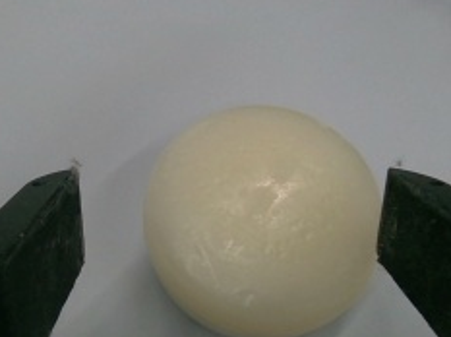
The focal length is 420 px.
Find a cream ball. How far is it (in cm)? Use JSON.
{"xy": [264, 202], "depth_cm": 11.0}
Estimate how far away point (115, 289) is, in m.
0.13
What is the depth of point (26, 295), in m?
0.07
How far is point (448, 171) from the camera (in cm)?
15.6
